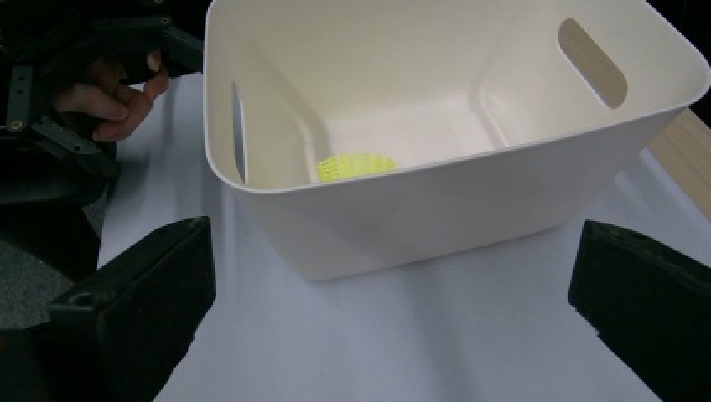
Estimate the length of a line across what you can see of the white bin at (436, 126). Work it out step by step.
Real span ~ 23.2 cm
Edge pixels: (205, 139), (651, 139)
Span in pixels = 651 - 205 = 446 px
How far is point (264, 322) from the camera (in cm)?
27.6
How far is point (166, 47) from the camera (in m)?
0.26
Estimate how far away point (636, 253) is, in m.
0.07
